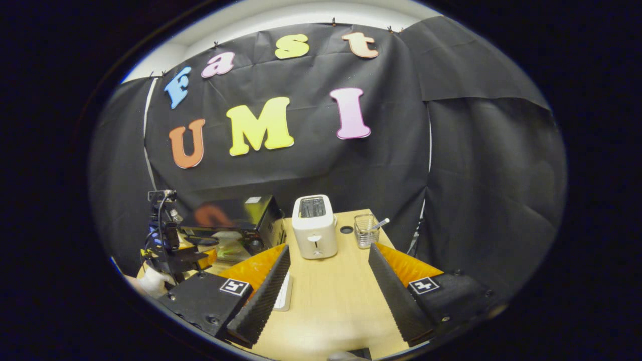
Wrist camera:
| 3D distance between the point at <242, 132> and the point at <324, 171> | 19 inches |
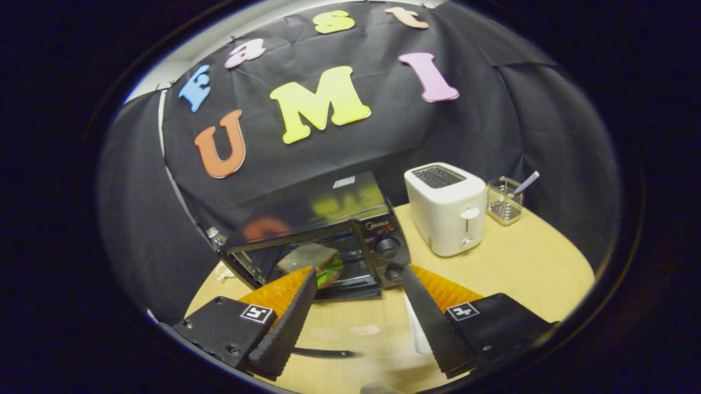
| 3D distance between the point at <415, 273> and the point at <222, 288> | 25 inches |
